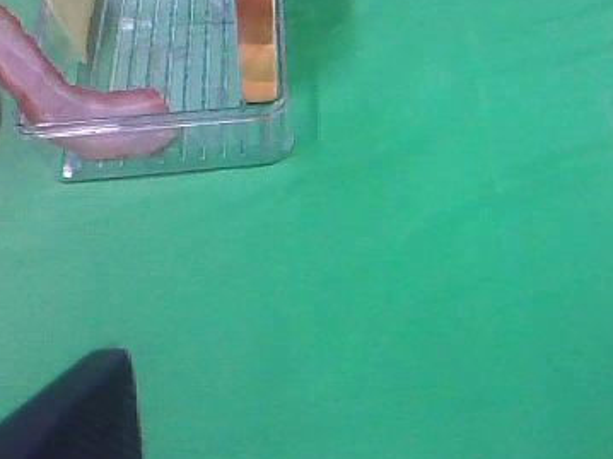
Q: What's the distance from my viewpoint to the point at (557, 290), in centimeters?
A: approx. 40.1 centimeters
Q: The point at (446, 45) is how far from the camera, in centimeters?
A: approx. 50.5 centimeters
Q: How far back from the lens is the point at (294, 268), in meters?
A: approx. 0.421 meters
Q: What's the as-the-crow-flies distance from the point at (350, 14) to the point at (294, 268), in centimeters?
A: approx. 19.0 centimeters
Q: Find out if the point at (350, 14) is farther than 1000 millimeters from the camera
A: nope
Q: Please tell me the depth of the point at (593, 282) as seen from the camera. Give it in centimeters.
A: approx. 40.2 centimeters
